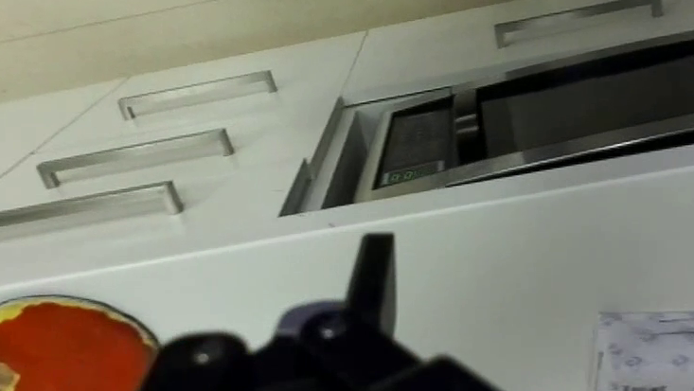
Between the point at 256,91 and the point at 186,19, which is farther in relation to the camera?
the point at 186,19

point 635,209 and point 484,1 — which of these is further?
point 484,1

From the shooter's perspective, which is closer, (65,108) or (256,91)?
(256,91)

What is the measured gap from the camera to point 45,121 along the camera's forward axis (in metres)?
1.257

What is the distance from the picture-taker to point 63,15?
149.7cm

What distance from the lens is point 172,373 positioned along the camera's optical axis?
10.8 cm

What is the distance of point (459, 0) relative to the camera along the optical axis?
135.3 cm

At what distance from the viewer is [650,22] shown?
0.945m

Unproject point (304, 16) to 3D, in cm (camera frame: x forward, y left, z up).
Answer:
(141.5, 8.2, 36.0)

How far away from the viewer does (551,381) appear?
0.619 m

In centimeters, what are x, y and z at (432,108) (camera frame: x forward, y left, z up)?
(89.1, -11.1, 11.3)

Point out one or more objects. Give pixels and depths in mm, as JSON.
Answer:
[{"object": "ping-pong paddle", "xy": [71, 364], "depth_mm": 670}]

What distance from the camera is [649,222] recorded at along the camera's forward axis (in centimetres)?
53.7

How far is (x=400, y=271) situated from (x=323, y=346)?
48.6cm

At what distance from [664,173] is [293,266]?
1.037 ft

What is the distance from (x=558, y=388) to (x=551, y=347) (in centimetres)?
4.7

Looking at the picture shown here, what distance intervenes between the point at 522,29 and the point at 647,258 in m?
0.585

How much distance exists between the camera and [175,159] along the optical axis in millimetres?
913
